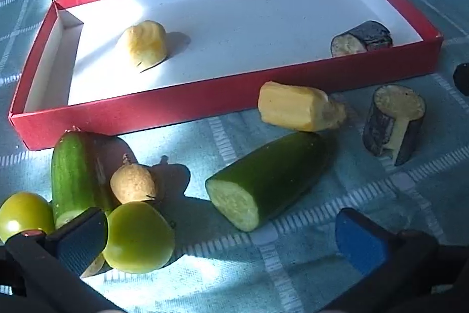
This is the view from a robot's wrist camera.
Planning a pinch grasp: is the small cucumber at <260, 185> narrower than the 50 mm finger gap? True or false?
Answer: True
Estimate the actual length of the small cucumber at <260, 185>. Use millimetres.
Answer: 70
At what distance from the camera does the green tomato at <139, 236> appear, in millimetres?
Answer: 161
